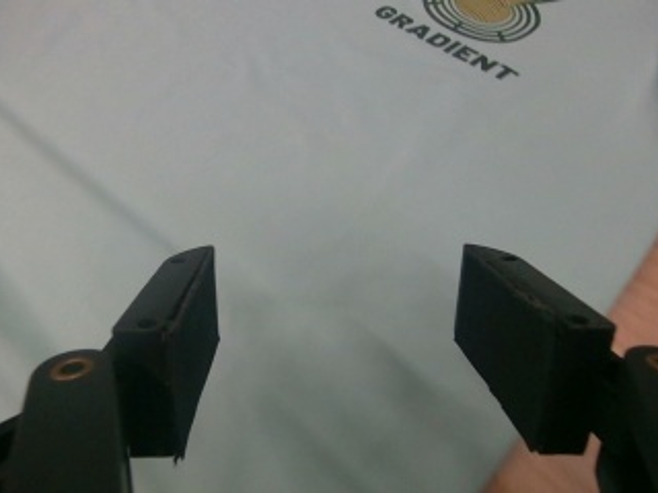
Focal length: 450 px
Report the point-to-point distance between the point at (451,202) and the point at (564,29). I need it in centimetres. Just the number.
11.0
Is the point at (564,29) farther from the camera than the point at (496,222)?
yes
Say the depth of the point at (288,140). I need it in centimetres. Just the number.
16.5
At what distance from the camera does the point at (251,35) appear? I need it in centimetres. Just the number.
19.3
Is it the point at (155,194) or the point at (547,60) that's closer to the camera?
point at (155,194)
